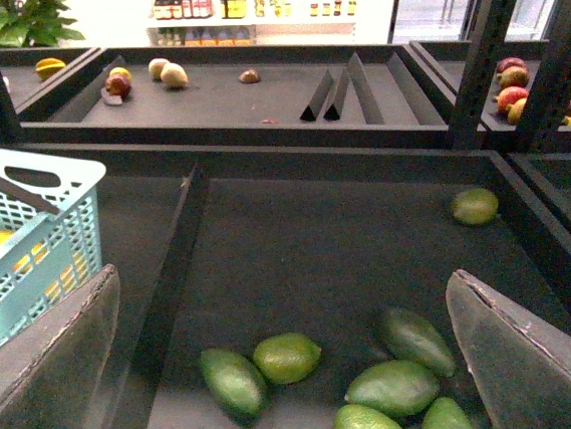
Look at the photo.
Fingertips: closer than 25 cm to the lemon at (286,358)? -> no
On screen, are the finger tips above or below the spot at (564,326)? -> above
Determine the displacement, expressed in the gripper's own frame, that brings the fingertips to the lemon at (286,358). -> right by 3.5 cm, down by 34.6 cm and forward by 24.2 cm
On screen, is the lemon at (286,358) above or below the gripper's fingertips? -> below
